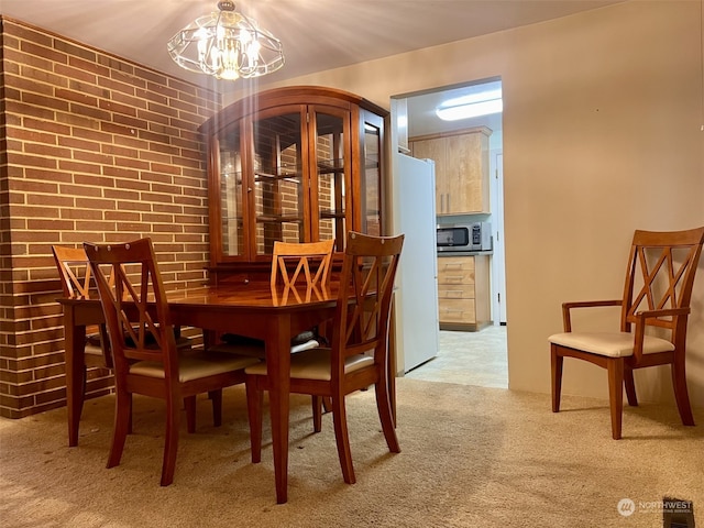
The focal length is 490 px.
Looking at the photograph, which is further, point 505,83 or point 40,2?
point 505,83

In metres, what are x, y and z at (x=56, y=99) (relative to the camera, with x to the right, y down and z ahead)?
(-1.70, -0.95, 2.84)

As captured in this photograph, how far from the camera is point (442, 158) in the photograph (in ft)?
18.5

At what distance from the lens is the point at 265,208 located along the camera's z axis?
338cm

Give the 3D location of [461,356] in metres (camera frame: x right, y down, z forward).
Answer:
(0.90, 0.76, 4.04)

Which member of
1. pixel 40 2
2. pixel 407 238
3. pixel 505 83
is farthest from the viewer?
pixel 407 238

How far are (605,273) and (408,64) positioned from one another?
1786mm

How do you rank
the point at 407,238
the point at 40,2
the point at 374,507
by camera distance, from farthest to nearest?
1. the point at 407,238
2. the point at 40,2
3. the point at 374,507

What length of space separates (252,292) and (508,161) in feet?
5.66

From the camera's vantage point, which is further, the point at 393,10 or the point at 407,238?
the point at 407,238

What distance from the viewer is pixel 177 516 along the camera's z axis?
62.2 inches

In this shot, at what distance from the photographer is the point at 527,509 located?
1.56 metres

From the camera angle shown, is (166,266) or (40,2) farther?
(166,266)

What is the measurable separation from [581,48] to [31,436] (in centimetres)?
350

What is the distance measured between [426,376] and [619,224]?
1540 millimetres

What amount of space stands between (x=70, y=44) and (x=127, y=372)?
6.98ft

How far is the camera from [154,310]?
6.28 feet

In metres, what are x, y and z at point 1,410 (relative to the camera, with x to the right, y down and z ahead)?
(-1.94, 0.81, 2.73)

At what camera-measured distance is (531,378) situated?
294 centimetres

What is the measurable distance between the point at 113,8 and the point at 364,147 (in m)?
1.55

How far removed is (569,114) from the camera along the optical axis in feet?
9.16

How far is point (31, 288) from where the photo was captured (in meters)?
2.70

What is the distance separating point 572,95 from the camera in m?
2.78
